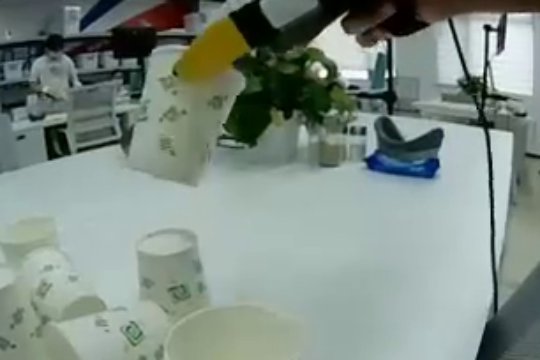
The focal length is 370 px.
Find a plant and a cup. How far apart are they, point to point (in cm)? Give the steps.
Plant: at (290, 83), depth ≈ 81.3 cm
Cup: at (172, 277), depth ≈ 29.2 cm
Gap in the image plane ≈ 37.4 cm
Depth gap = 81.3 - 29.2 = 52.1 cm
Distance = sqrt(gap in the image plane^2 + depth gap^2) = sqrt(37.4^2 + 52.1^2) = 64.1 cm
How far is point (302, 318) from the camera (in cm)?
33.8
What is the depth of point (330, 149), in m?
0.860
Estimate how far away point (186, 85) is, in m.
0.225
